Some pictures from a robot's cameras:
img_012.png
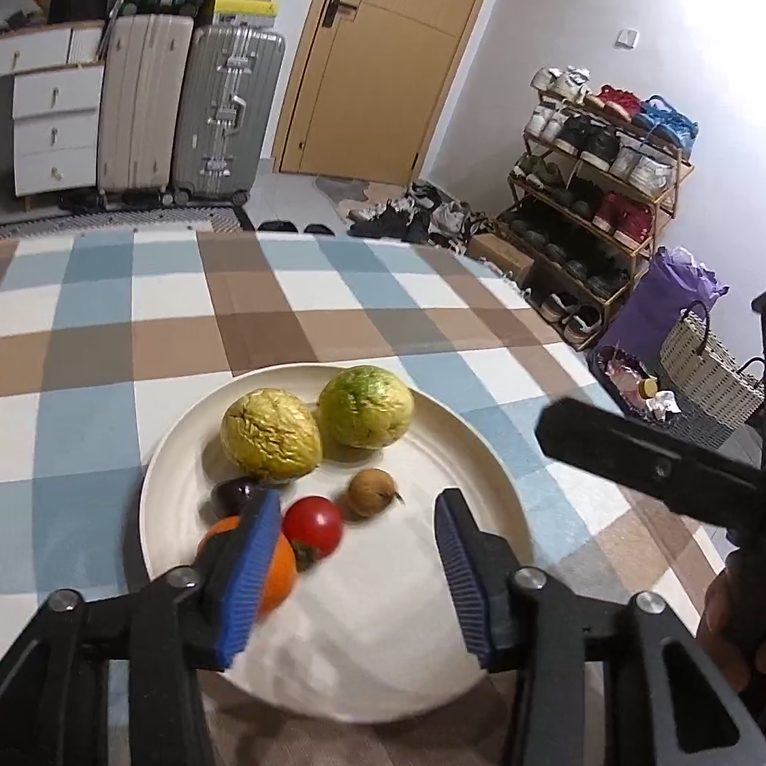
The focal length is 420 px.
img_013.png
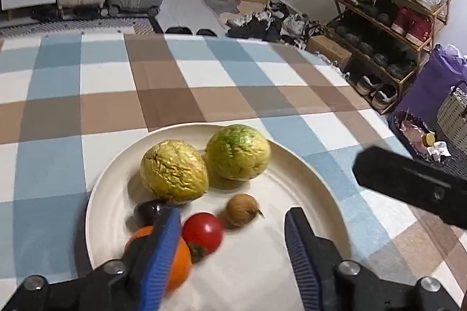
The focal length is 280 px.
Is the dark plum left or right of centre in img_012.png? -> left
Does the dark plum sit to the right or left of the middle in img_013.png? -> left
